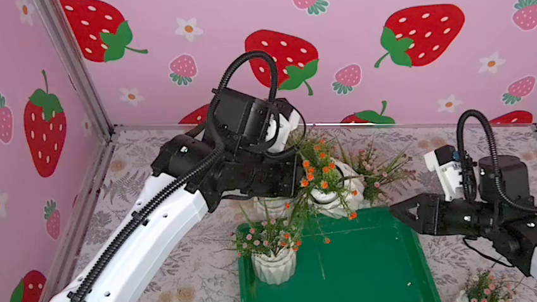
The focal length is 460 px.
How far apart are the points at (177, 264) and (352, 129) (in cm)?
57.1
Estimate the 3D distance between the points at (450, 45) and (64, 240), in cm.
100.9
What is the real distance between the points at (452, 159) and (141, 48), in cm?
76.7
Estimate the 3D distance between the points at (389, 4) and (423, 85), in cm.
25.6
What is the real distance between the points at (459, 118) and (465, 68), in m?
0.507
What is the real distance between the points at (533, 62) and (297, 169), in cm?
77.7
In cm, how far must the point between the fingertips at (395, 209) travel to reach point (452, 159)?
13.4
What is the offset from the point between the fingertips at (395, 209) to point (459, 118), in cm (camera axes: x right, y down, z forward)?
7.2, -14.6, -12.0
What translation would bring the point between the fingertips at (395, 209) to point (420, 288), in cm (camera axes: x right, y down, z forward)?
7.4, 16.8, 11.3
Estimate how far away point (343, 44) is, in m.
1.084
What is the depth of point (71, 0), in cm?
98.0
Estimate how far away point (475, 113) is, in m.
0.661
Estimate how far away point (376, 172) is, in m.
0.958
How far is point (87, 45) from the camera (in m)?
1.074
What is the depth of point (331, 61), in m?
1.121
